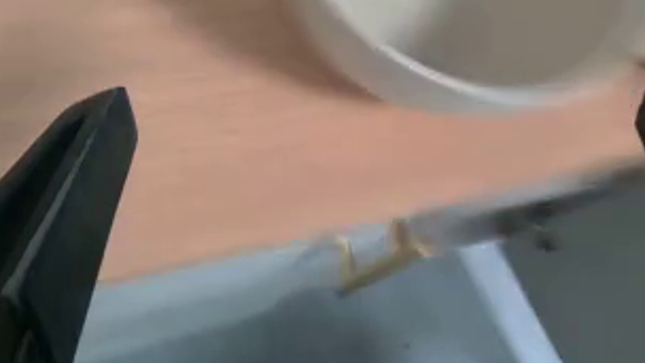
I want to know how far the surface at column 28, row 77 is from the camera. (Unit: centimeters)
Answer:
24.0 cm
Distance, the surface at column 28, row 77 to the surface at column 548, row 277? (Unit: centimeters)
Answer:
86.2 cm
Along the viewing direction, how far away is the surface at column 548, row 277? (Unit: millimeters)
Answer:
974 mm
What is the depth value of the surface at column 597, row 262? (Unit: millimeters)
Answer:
877 mm
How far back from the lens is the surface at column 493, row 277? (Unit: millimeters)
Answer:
1149 mm
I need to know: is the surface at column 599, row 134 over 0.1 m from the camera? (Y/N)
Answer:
Y
